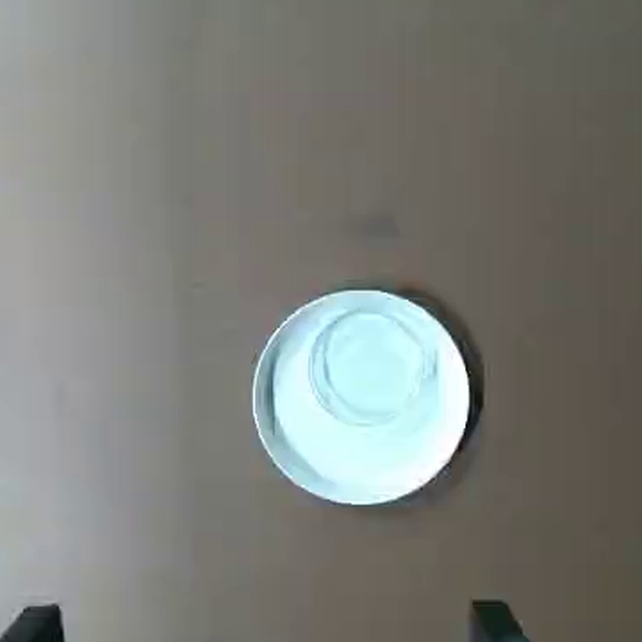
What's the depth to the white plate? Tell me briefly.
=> Roughly 23.8 inches from the viewpoint.
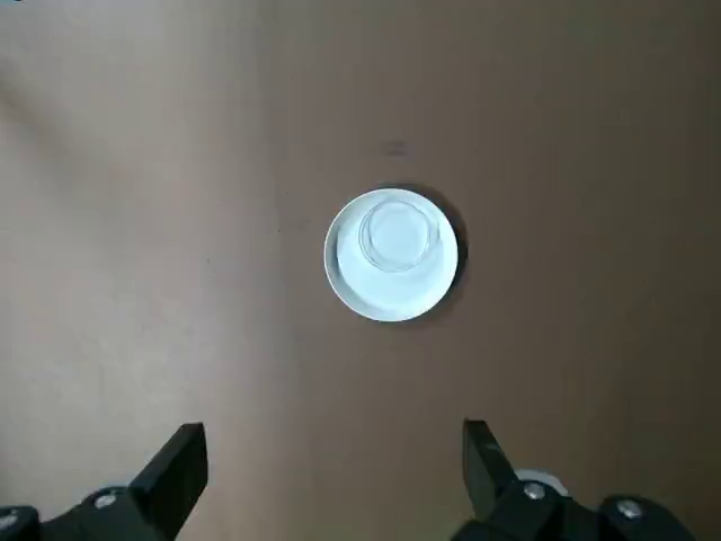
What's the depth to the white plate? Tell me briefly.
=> Roughly 24.3 inches from the viewpoint.
